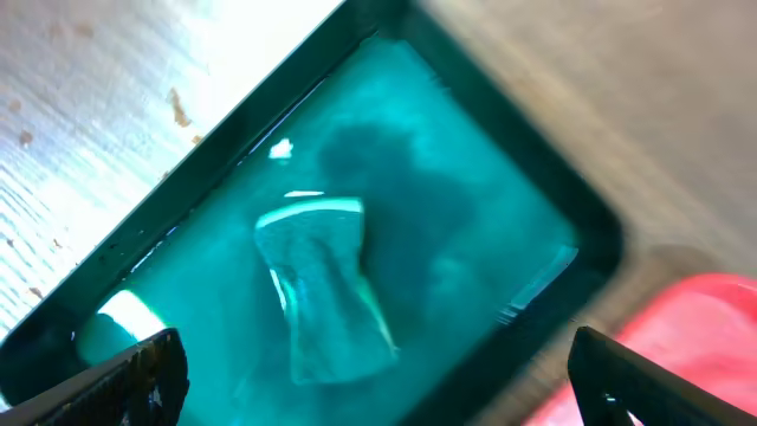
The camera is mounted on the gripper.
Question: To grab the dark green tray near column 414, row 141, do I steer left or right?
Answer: Should be right.

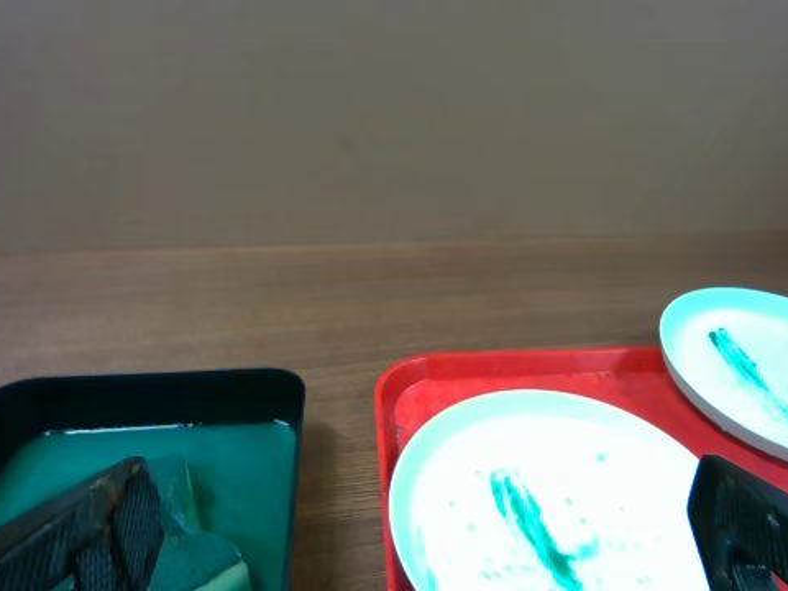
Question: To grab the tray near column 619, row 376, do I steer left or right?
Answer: Should be right.

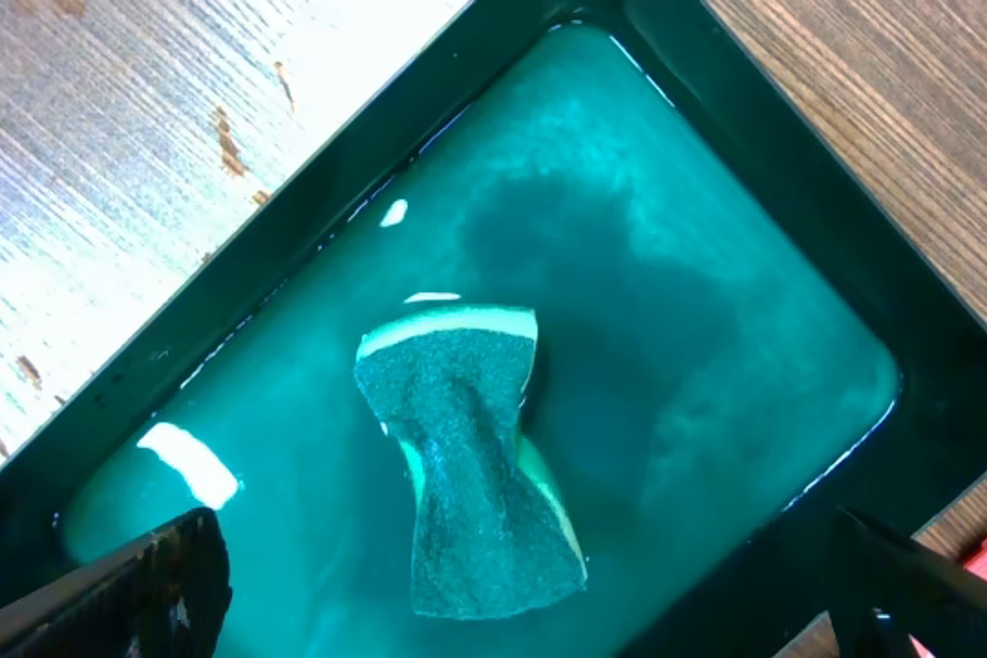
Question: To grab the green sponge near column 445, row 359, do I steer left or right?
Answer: Should be left.

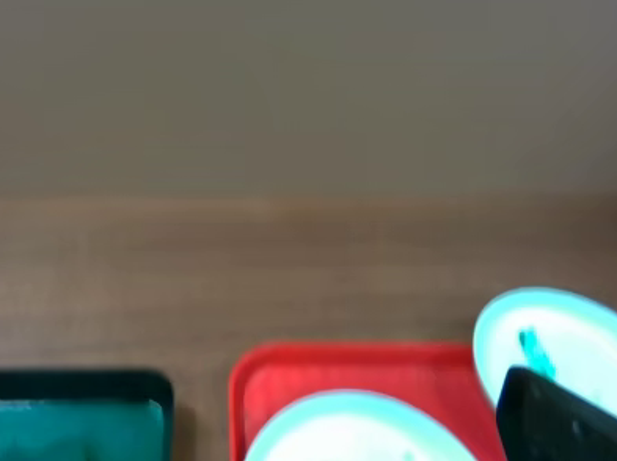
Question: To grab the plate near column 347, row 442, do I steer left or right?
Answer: Should be right.

